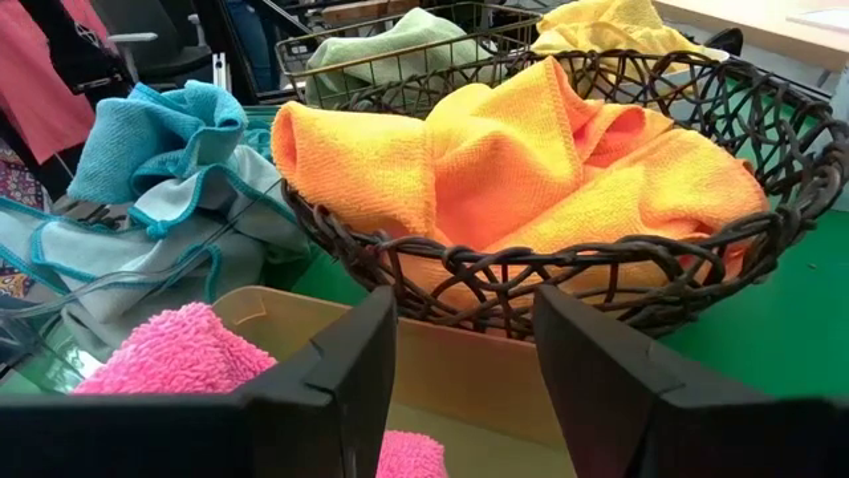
Fingers closer to the pale green towel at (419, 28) or the dark woven wicker bowl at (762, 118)? Tell me briefly. Closer one's the dark woven wicker bowl.
